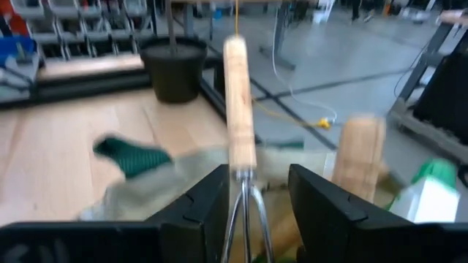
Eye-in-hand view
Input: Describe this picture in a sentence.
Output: A black gripper is at a wooden-handled tool with metal prongs, with a dark pot on a wooden surface and a grey floor behind.
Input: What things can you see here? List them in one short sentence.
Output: I can see a tool with a wooden handle and metal prongs, another wooden handle, a green and white object, a dark pot, a wooden surface and black gripper fingers.
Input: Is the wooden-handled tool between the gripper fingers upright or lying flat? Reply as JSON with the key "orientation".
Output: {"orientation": "upright"}
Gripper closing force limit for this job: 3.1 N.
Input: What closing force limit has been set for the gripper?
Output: 3.1 N
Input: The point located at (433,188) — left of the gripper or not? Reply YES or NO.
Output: NO
